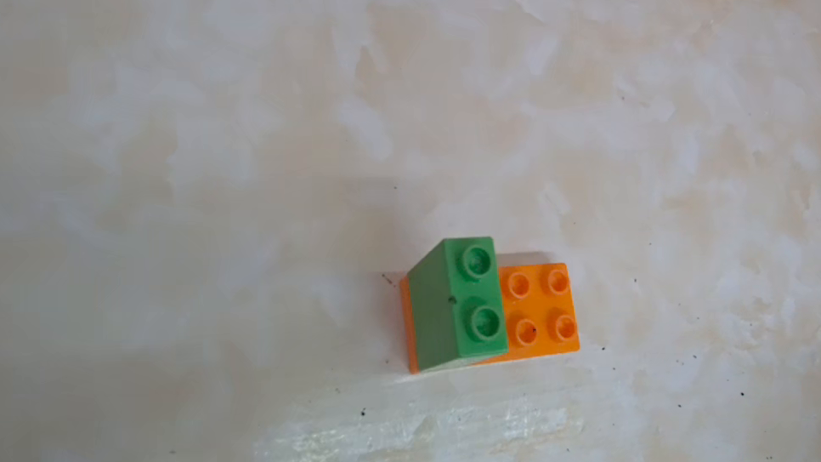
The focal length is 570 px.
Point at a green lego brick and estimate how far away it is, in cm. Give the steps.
Pixel: (461, 335)
Opposite edges: (446, 239), (464, 364)
Span in the image = √((464 - 446)² + (364 - 239)²) = 126 px
Physical span ≈ 3.3 cm
Depth = focal length × physical span / span in the image = 570 × 3.3 / 126 = 14.9 cm
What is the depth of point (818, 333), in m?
0.273
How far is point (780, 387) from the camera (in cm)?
25.7
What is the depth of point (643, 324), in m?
0.237
